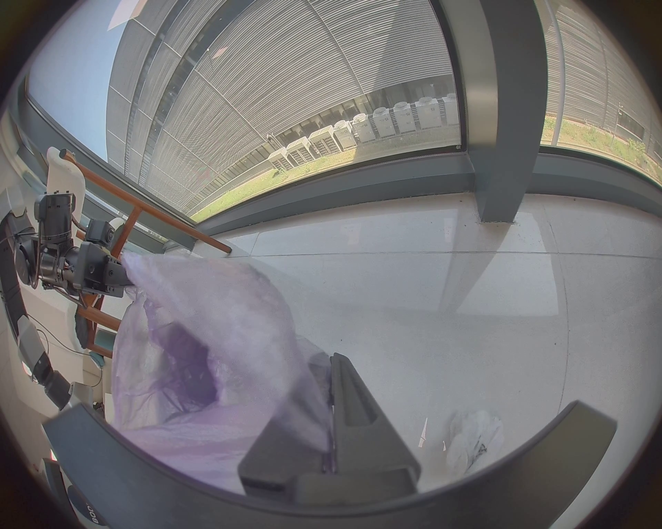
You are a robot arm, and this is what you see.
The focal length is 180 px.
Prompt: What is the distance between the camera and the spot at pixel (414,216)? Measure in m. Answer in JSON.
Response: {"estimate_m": 0.33}

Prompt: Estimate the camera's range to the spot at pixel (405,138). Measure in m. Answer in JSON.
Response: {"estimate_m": 0.30}

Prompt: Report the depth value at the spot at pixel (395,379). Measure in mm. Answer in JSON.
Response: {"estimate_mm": 238}

